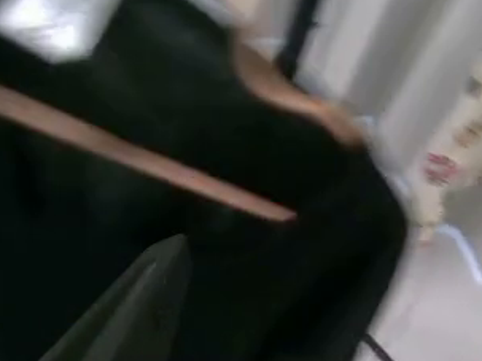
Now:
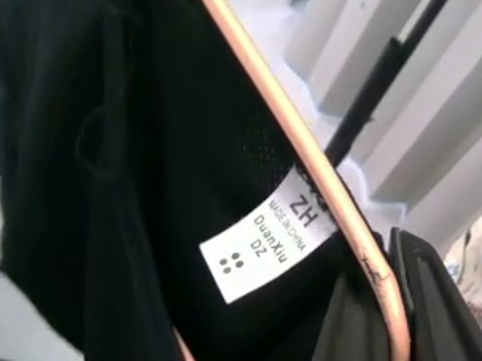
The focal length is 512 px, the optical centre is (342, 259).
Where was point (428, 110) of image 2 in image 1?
[373, 3]
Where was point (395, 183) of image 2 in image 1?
[355, 96]
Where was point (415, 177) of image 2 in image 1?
[375, 83]
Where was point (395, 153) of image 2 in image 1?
[347, 62]
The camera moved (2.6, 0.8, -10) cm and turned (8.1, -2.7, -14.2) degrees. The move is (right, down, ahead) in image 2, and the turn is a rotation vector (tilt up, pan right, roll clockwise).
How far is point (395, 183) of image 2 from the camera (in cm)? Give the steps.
Same point in image 1: (355, 96)
Lens distortion: small
Corrected for the turn = (355, 96) rotated by (-8.1, 2.7, 14.2) degrees = (408, 182)
Disparity in x = 408 - 395 = 13 px
Pixels from centre = 408 - 342 = 66 px
Depth = (focal length × move right - pixels from centre × move ahead) / disparity = (512 × 2.6 - 66 × (-10)) / 13 = (1331.2 - (-660)) / 13 = 1991.2 / 13 = 153.2 cm
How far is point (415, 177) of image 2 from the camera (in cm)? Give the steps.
Same point in image 1: (375, 83)
Lens distortion: small
Corrected for the turn = (375, 83) rotated by (-8.1, 2.7, 14.2) degrees = (430, 175)
Disparity in x = 430 - 415 = 15 px
Pixels from centre = 430 - 342 = 88 px
Depth = (focal length × move right - pixels from centre × move ahead) / disparity = (512 × 2.6 - 88 × (-10)) / 15 = (1331.2 - (-880)) / 15 = 2211.2 / 15 = 147.4 cm
